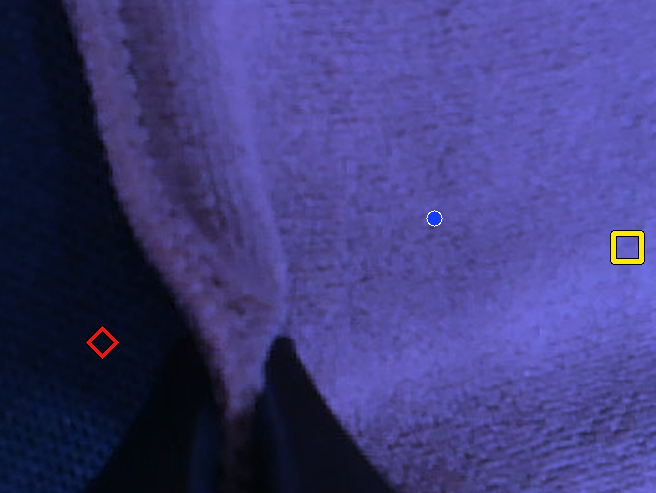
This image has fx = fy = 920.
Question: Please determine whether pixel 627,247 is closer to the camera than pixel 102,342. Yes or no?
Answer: No.

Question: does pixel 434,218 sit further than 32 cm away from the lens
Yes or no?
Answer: No.

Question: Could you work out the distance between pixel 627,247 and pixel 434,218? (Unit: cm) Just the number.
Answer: 3.7

